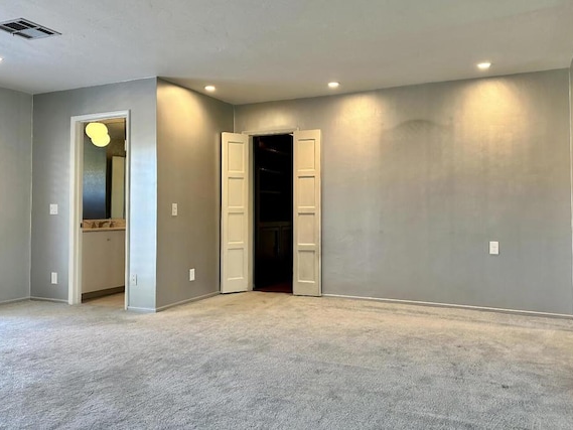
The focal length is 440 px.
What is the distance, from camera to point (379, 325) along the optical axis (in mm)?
3872

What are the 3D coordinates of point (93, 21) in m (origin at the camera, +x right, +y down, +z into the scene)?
(-1.39, -1.39, 3.21)

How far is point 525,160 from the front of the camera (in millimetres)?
4305

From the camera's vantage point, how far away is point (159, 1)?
289cm

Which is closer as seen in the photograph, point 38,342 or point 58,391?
point 58,391

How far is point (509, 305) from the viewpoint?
434 centimetres

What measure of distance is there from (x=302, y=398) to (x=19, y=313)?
137 inches

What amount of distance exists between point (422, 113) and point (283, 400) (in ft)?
11.6

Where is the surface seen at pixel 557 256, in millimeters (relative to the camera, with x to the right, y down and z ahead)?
(2594, 395, 4171)

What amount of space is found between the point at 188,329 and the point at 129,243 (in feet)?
4.47

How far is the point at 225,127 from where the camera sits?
562cm

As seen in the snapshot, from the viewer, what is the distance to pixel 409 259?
4792 millimetres

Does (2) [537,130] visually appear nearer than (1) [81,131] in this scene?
Yes

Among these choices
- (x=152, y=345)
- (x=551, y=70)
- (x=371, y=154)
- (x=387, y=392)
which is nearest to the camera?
(x=387, y=392)

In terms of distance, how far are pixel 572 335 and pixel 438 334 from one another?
108 cm

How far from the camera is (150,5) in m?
2.94

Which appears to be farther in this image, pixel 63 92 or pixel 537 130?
pixel 63 92

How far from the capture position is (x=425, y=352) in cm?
310

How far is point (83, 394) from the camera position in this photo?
241 centimetres

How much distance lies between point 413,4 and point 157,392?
113 inches

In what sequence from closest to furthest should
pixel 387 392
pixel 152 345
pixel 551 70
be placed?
pixel 387 392 → pixel 152 345 → pixel 551 70

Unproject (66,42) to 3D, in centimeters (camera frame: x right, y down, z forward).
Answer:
(-178, -140, 362)

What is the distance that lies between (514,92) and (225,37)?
2.90 m
